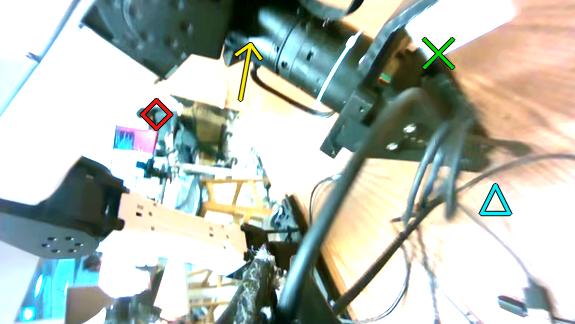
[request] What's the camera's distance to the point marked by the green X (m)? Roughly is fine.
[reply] 0.15
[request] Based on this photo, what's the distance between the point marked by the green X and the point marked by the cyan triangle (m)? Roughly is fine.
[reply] 0.22
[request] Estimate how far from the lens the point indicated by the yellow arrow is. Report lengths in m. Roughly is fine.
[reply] 0.21
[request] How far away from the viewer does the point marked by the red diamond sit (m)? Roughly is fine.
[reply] 3.41
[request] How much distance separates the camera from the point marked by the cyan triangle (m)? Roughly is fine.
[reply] 0.30
